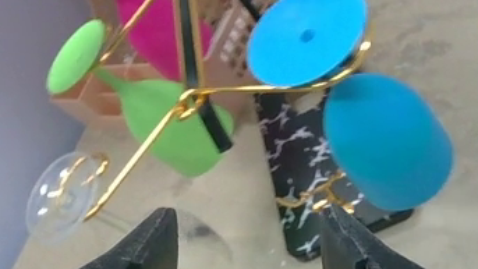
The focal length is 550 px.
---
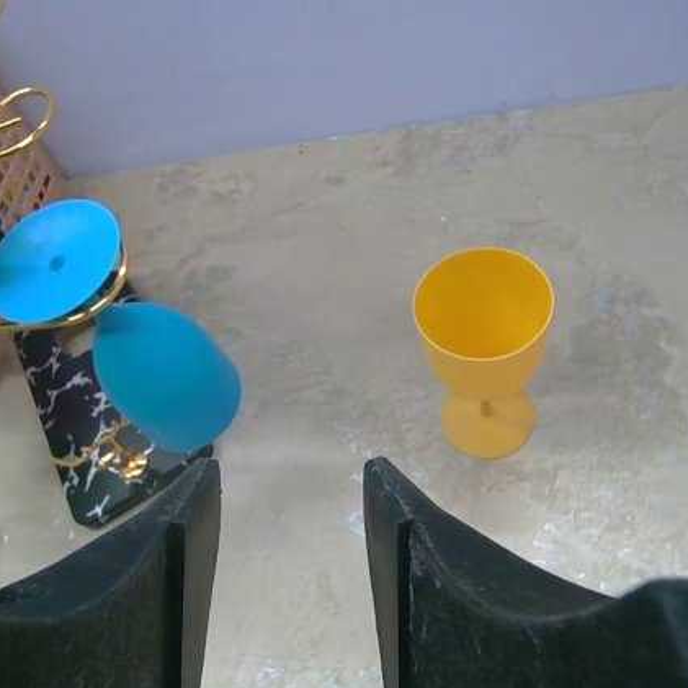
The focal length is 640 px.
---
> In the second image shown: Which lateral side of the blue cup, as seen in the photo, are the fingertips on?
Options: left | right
right
